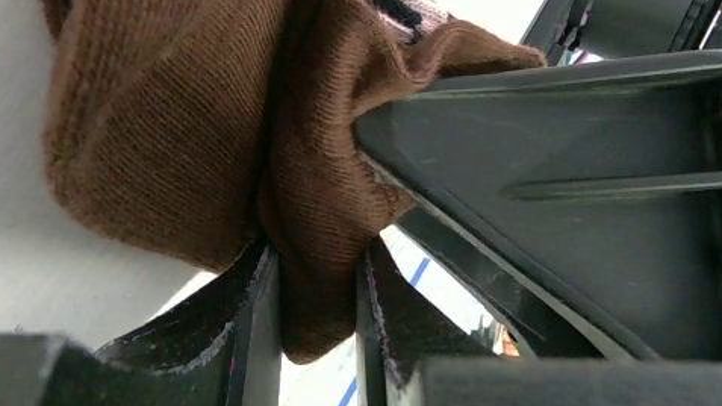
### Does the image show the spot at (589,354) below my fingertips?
yes

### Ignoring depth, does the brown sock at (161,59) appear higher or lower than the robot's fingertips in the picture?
higher

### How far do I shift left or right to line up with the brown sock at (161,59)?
2.1 cm to the left

